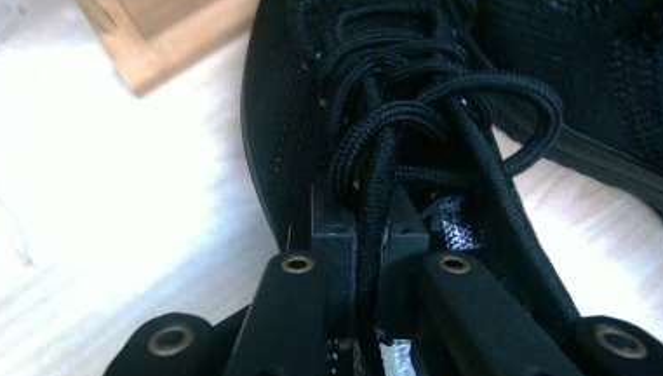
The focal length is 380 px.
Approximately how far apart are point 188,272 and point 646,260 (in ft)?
0.724

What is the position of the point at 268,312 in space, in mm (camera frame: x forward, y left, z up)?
(61, 10, -20)

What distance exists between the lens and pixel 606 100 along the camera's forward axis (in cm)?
15.4

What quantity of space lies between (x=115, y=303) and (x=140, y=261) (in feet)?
0.073

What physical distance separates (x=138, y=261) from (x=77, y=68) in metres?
0.117

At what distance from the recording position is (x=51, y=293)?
17.8 cm

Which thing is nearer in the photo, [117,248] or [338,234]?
[338,234]

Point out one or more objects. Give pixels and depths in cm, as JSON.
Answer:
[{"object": "rack", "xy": [159, 28], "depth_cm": 20.5}]

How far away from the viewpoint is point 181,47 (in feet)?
0.659

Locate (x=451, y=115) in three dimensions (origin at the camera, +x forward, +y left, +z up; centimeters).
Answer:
(9.8, -3.1, 1.9)

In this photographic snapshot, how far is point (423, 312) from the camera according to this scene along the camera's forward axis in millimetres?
77

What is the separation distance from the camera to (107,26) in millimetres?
201

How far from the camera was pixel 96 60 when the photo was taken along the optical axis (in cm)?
20.9

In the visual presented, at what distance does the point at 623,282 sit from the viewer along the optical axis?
182 mm

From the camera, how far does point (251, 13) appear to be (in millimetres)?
207

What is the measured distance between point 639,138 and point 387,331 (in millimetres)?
139

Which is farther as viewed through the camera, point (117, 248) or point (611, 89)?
point (117, 248)
